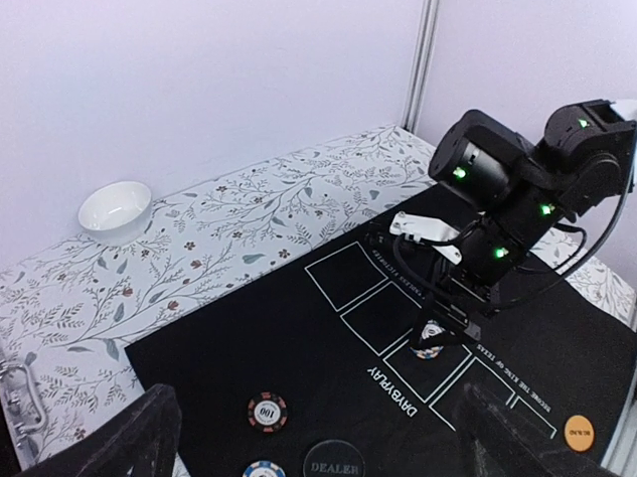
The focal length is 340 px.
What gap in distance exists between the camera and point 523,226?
0.255m

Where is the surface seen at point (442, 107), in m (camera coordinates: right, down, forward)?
(0.311, -0.328, 0.781)

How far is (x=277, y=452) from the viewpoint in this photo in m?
0.291

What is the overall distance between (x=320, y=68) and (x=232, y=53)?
190 millimetres

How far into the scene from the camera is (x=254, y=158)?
64.4 centimetres

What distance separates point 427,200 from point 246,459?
0.494m

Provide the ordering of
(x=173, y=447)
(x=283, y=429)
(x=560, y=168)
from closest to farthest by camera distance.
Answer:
(x=173, y=447) → (x=560, y=168) → (x=283, y=429)

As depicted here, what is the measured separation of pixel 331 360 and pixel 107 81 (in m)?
0.476

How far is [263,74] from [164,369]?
0.483m

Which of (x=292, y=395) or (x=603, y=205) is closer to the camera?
(x=292, y=395)

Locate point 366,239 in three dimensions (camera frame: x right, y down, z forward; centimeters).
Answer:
(7.1, 0.1, 50.5)

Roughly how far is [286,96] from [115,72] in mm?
314

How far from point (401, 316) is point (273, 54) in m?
0.467

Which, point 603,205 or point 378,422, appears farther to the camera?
point 603,205

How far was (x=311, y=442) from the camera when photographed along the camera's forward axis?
301 mm

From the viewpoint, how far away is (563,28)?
0.458 metres

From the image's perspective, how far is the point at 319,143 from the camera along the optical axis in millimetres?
731

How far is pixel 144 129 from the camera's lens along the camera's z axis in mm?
468

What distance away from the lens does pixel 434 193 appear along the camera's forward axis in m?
0.605

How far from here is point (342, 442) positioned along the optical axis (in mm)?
302

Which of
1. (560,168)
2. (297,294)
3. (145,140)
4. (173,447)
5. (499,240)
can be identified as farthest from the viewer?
(145,140)

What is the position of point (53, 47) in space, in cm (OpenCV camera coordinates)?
(-34.5, -24.8, 30.6)

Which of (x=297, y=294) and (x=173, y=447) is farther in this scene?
(x=297, y=294)
